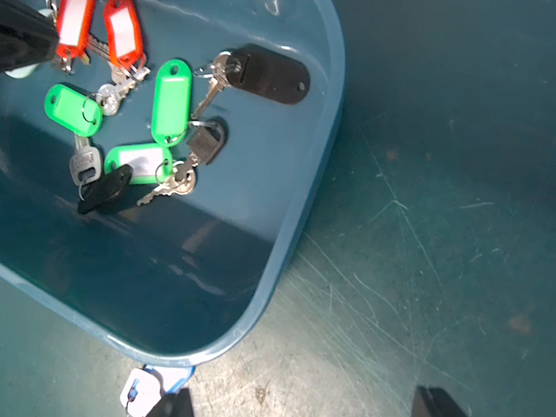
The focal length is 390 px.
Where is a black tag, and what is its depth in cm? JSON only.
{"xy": [268, 74], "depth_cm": 21.9}
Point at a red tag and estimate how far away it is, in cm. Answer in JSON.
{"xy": [77, 5], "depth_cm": 24.5}
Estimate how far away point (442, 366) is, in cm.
19.3
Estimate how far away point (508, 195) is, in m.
0.188
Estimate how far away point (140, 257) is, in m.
0.231
